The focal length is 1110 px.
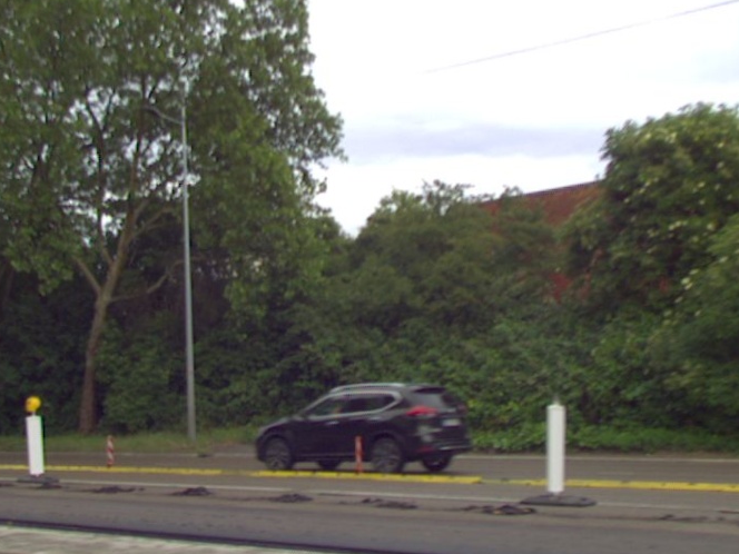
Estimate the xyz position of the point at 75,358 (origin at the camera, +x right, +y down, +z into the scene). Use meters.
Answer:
(-10.88, 2.91, 40.11)

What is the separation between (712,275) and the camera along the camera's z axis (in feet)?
79.1

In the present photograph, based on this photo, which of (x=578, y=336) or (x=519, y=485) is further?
(x=578, y=336)

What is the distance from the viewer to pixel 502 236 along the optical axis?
34.3 metres

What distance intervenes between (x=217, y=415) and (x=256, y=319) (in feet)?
10.3

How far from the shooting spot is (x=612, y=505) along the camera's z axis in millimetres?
14420

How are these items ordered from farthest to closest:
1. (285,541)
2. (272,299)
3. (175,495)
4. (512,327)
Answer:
(272,299), (512,327), (175,495), (285,541)

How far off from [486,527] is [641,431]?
570 inches

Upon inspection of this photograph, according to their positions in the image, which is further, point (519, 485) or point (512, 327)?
point (512, 327)

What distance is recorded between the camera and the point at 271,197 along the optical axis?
3517cm

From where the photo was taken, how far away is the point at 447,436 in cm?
1976

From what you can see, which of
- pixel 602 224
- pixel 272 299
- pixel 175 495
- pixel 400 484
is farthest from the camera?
pixel 272 299

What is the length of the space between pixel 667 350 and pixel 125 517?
46.0 ft

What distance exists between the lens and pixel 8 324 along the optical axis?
135ft

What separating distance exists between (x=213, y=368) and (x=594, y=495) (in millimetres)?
20261

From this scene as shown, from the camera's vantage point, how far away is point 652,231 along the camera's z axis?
27662 millimetres

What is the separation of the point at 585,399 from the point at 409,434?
28.7ft

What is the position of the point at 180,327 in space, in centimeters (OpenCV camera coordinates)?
(-632, 165, 3669)

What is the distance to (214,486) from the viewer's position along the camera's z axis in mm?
19654

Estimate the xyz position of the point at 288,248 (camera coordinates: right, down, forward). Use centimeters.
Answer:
(-249, -81, 3372)

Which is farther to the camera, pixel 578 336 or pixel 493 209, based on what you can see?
pixel 493 209

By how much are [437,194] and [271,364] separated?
23.2 ft

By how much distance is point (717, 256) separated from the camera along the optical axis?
25.1 metres
